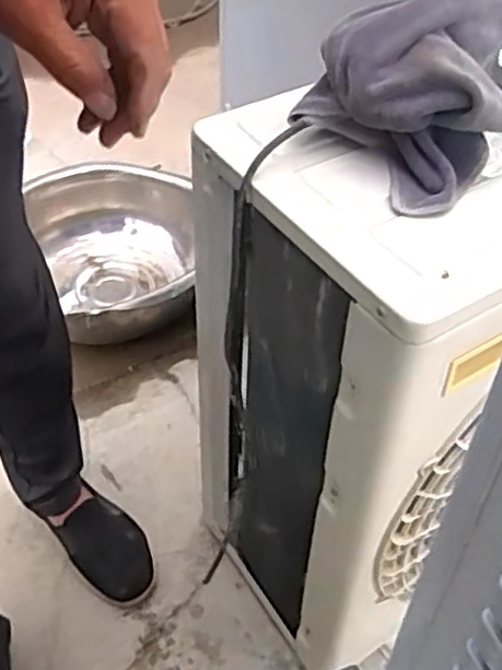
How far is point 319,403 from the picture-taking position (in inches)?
25.87

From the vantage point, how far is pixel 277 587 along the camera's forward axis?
977mm

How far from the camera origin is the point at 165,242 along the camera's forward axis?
1.576 m

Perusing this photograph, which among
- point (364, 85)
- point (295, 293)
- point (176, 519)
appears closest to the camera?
point (364, 85)

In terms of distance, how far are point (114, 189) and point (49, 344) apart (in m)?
0.678

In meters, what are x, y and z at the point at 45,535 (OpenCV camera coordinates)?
(-0.312, 0.300, 1.155)

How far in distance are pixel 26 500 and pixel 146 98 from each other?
33.00 inches

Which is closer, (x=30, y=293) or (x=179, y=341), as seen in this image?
(x=30, y=293)

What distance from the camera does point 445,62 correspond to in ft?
1.772

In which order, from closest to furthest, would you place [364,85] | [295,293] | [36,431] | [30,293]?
[364,85] < [295,293] < [30,293] < [36,431]

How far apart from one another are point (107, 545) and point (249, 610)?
22.0 cm

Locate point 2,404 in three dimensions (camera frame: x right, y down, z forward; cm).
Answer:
(-30.6, 8.4, 92.7)

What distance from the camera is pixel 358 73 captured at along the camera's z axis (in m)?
0.561

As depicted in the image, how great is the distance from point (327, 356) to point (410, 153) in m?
0.176

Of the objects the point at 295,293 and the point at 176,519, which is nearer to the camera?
the point at 295,293

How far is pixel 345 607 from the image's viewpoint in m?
0.800

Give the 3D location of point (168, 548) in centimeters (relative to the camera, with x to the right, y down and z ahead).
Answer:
(-12.1, 31.3, 112.7)

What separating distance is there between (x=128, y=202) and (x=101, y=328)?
313 mm

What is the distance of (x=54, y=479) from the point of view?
3.450 ft

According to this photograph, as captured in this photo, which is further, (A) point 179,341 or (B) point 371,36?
(A) point 179,341

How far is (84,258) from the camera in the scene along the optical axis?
157.9 centimetres

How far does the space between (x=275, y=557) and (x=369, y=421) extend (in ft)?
1.322

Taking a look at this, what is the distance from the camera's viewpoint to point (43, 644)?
105.7 centimetres
